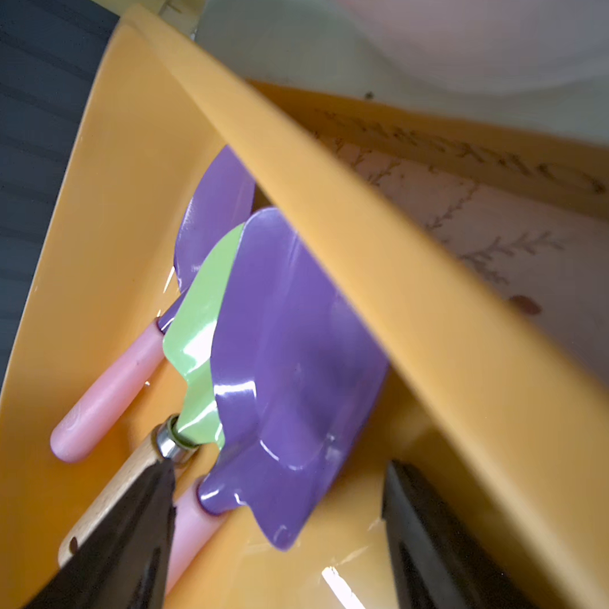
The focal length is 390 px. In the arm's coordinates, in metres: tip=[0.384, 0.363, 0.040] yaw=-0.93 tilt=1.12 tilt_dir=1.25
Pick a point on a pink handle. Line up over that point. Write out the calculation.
Pink handle: at (84, 425)
Spot straight below the gripper: (344, 478)
Offset right in the picture ~ -0.168 m
Offset up in the picture ~ 0.013 m
Picture right, in the arm's axes = (cos(yaw), sin(yaw)) = (cos(-0.93), sin(-0.93)) = (0.598, -0.802)
Picture up, in the arm's axes = (-sin(yaw), cos(yaw)) = (0.802, 0.598)
Move = offset right * picture right + offset up * picture up = -0.168 * (0.598, -0.802) + 0.013 * (0.802, 0.598) = (-0.090, 0.143) m
Goal = tip + move = (0.384, 0.363) + (-0.090, 0.143) = (0.294, 0.506) m
Length of the move = sqrt((-0.090)**2 + 0.143**2) = 0.169 m
Lined up before the move (within 0.02 m)? 0.169 >= 0.02, so no
